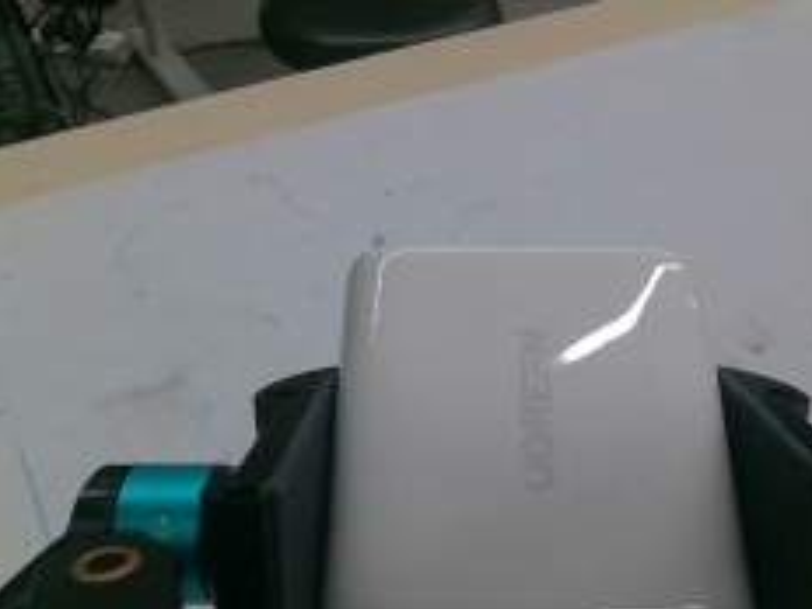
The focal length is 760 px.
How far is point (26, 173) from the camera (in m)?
0.335
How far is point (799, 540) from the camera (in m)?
0.082
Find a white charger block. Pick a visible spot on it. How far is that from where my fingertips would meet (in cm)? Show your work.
Where the fingertips would meet: at (524, 462), depth ≈ 11.2 cm
White charger block: at (533, 516), depth ≈ 9.4 cm
Forward = object depth − fingertip depth = 9.4 − 11.2 = -1.8 cm
Right of the fingertips ≈ -0.1 cm
Down from the fingertips ≈ 0.6 cm
Total distance = √(forward² + right² + down²) = √((-1.8)² + (-0.1)² + 0.6²) = 1.9 cm
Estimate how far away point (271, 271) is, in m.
0.290
